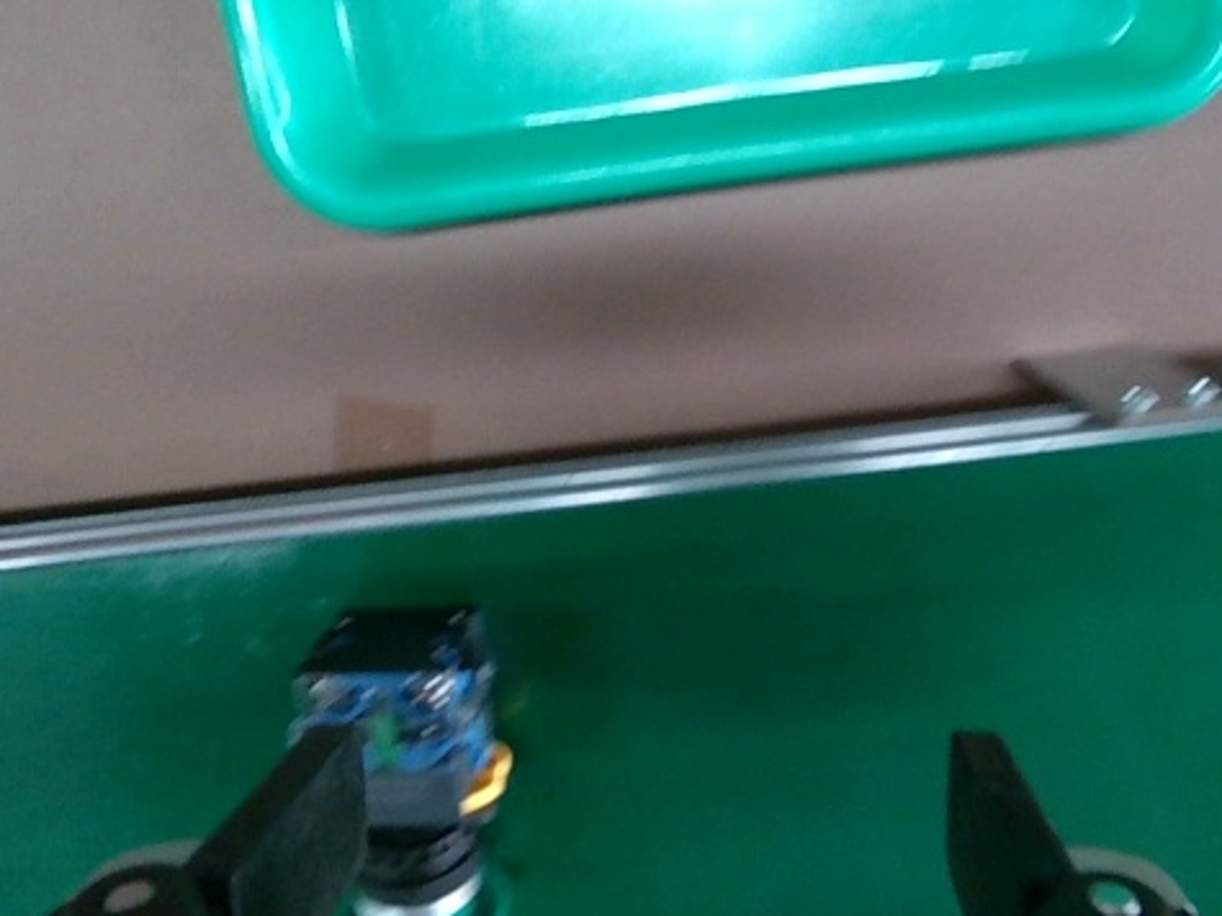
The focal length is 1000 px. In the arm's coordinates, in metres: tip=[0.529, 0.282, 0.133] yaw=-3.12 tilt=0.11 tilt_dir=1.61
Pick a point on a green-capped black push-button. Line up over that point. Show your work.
Green-capped black push-button: pixel (405, 765)
Spot straight below the gripper: (681, 583)
Offset right in the picture: about -0.059 m
Offset up in the picture: about -0.028 m
Picture right, in the arm's axes = (cos(yaw), sin(yaw)) = (cos(-3.12), sin(-3.12)) = (-1.000, -0.022)
Picture up, in the arm's axes = (-sin(yaw), cos(yaw)) = (0.022, -1.000)
Move = offset right * picture right + offset up * picture up = -0.059 * (-1.000, -0.022) + (-0.028) * (0.022, -1.000) = (0.058, 0.029) m
Target = tip + move = (0.529, 0.282) + (0.058, 0.029) = (0.587, 0.311) m
Distance to move = sqrt(0.058^2 + 0.029^2) = 0.065 m
Lined up already (within 0.02 m)? 0.065 >= 0.02, so no
